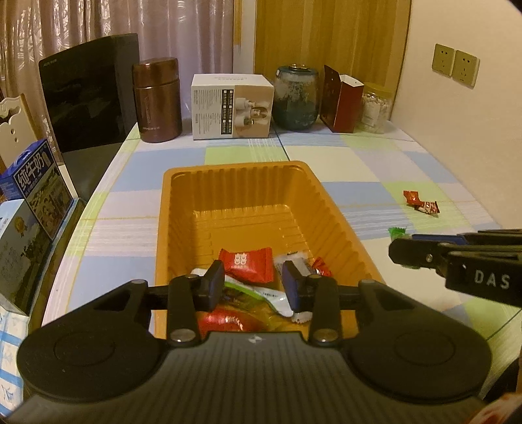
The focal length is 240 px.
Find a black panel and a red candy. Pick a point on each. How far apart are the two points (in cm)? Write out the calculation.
Black panel: pixel (88, 94), depth: about 59.8 cm
Red candy: pixel (246, 262), depth: about 26.8 cm
Offset in the image plane: about 68.4 cm
Depth offset = 59.8 - 26.8 = 33.0 cm
Straight-line distance = sqrt(offset in the image plane^2 + depth offset^2) = sqrt(68.4^2 + 33.0^2) = 75.9 cm
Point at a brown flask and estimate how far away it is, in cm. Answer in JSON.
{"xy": [158, 101], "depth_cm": 48.7}
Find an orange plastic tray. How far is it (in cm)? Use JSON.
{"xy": [228, 182], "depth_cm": 35.6}
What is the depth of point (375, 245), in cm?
32.7
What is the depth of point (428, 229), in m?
0.351
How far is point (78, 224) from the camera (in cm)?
32.7
